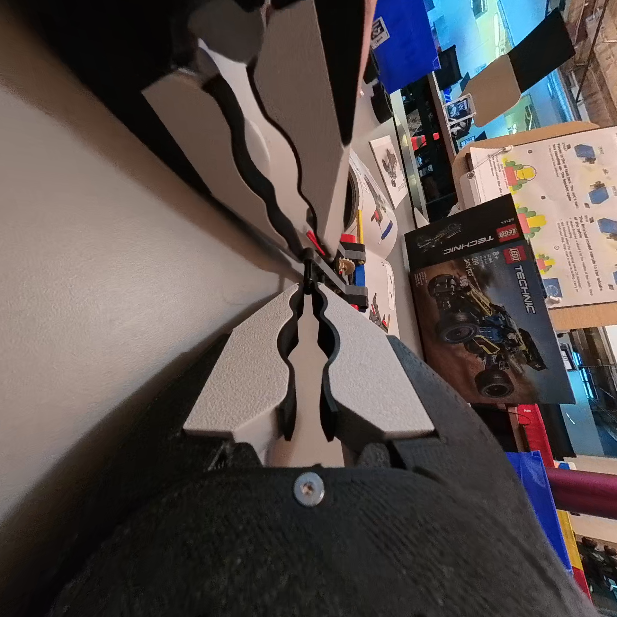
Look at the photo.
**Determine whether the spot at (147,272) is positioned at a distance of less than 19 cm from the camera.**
yes

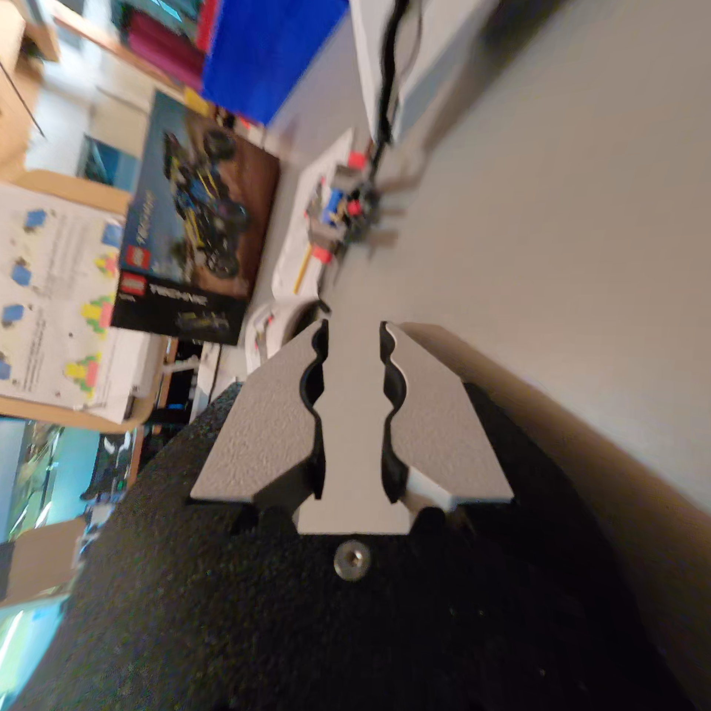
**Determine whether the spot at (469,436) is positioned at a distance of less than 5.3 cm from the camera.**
no

